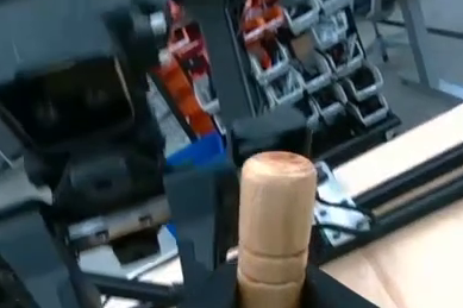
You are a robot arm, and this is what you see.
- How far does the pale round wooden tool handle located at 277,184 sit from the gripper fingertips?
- 0.038 m
